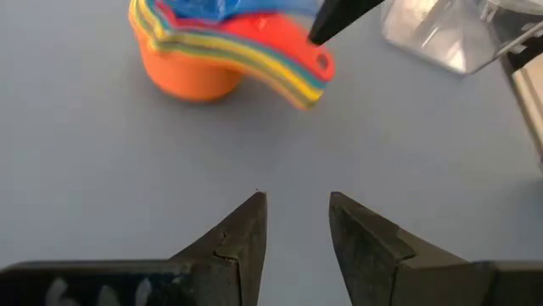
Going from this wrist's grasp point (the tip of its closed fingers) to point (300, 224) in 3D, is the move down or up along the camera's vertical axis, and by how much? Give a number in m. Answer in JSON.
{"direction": "down", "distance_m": 0.030}

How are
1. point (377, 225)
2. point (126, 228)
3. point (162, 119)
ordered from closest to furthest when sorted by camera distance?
1. point (377, 225)
2. point (126, 228)
3. point (162, 119)

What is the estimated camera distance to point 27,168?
0.553 feet

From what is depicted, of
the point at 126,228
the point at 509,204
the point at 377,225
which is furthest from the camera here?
the point at 509,204

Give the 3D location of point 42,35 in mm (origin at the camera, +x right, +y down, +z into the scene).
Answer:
(-179, -94, 211)

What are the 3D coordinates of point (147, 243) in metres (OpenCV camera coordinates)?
(-0.077, 0.053, 0.166)

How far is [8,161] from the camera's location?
168 mm

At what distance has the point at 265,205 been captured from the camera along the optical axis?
0.098m

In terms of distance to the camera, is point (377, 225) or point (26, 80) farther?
point (26, 80)

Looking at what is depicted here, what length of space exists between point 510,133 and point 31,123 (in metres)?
0.451

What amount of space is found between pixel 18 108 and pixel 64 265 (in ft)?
0.691

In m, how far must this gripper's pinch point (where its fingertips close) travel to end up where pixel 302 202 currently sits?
0.099

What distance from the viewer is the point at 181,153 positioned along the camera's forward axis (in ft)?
0.653

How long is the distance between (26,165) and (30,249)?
53 mm

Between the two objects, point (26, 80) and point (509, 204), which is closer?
point (26, 80)

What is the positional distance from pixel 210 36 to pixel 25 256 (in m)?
0.162

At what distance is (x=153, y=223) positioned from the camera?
0.173 m

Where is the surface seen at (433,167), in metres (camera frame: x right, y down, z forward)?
(0.151, 0.010, 0.257)

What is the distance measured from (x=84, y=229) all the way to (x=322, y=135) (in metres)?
0.185

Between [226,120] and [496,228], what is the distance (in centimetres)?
25.6

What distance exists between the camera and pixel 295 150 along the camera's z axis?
228 millimetres

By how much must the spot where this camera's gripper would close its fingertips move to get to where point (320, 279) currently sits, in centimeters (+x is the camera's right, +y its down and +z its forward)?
(2.1, 6.3, 7.3)

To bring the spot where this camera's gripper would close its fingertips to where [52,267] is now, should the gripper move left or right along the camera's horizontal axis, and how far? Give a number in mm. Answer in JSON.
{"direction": "left", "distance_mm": 39}

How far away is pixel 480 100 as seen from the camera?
1.071 feet

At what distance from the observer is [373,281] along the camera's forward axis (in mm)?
69

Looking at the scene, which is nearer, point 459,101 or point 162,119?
point 162,119

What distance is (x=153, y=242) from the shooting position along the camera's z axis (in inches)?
6.59
